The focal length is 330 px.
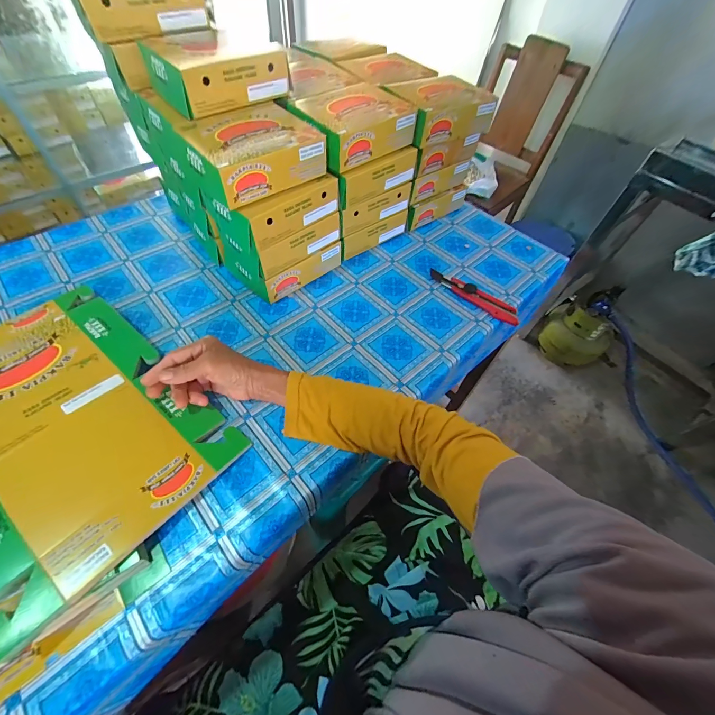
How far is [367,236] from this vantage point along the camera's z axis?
0.60m

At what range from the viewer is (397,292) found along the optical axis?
0.57 meters

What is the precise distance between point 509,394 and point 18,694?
4.338 feet

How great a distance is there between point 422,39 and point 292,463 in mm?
2224

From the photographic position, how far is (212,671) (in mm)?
500

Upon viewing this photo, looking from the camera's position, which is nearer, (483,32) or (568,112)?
(568,112)

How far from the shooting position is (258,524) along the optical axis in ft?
1.18

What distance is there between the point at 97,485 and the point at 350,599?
451 mm

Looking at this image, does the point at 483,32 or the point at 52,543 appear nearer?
the point at 52,543

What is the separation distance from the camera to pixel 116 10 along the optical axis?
0.42 metres

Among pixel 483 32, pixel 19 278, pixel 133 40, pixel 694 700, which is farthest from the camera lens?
pixel 483 32

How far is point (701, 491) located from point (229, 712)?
1370mm

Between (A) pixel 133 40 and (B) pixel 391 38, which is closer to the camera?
(A) pixel 133 40

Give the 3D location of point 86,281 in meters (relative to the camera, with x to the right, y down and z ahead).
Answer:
(-0.450, -0.127, 0.544)

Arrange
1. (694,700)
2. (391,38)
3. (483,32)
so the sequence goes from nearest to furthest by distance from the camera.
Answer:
(694,700)
(483,32)
(391,38)

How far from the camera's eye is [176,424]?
403 millimetres

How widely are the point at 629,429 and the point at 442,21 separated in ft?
6.63

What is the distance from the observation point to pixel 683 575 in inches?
6.51

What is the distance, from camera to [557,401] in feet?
4.16

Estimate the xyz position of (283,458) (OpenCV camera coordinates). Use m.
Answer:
(-0.090, 0.124, 0.401)

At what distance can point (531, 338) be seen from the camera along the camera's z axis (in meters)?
1.42

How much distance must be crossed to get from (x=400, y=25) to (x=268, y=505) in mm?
2376

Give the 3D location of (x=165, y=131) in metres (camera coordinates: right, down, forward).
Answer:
(-0.265, -0.311, 0.451)
